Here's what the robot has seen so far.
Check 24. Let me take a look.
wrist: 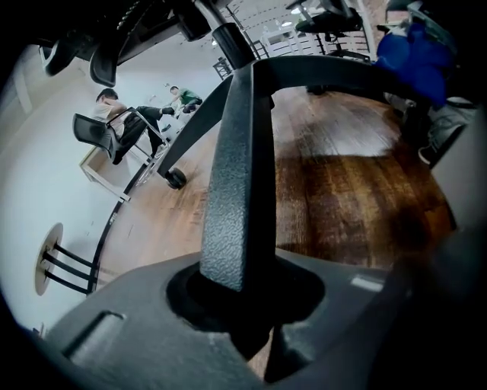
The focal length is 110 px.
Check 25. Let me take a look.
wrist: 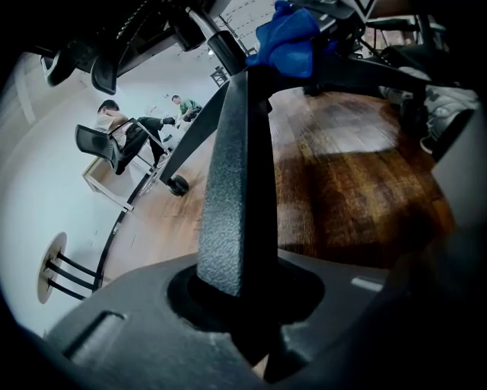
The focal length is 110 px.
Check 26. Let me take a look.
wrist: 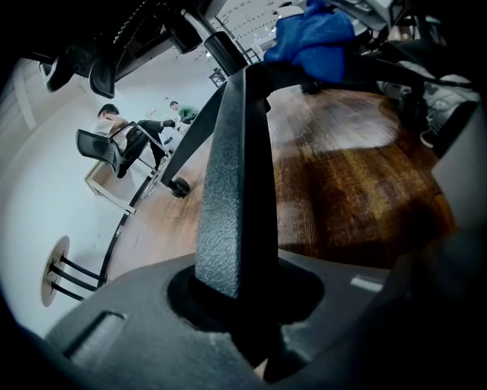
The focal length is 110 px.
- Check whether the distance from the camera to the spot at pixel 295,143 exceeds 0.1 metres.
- yes
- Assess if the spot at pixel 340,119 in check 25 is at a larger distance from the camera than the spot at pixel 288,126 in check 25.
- no
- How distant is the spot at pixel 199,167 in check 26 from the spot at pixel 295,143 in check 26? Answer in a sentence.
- Measured point to point, the spot at pixel 295,143 in check 26 and the spot at pixel 199,167 in check 26 are 0.374 metres apart.
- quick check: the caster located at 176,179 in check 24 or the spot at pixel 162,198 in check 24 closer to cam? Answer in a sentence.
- Comparing the caster located at 176,179 in check 24 with the spot at pixel 162,198 in check 24, the nearer to the camera is the caster located at 176,179 in check 24.
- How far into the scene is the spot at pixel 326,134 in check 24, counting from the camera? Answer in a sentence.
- Along the camera's viewing axis, the spot at pixel 326,134 in check 24 is 0.194 metres out.
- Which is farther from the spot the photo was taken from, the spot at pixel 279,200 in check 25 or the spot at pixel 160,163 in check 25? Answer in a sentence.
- For the spot at pixel 279,200 in check 25 versus the spot at pixel 160,163 in check 25, the deeper object is the spot at pixel 160,163 in check 25.
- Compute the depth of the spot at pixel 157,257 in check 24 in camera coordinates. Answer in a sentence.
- The distance from the camera to the spot at pixel 157,257 in check 24 is 0.231 metres.
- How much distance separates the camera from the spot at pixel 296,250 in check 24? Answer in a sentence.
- The range from the camera to the spot at pixel 296,250 in check 24 is 0.120 metres.
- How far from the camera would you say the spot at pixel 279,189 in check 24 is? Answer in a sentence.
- The z-distance from the camera to the spot at pixel 279,189 in check 24 is 0.179 metres.
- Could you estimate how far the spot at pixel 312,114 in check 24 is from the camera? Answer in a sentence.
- The depth at the spot at pixel 312,114 in check 24 is 0.252 metres.
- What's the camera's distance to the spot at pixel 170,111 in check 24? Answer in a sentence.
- The distance between the camera and the spot at pixel 170,111 in check 24 comes out to 0.952 metres.
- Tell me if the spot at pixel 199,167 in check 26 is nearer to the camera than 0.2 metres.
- no
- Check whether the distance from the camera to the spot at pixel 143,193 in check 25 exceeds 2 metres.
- no
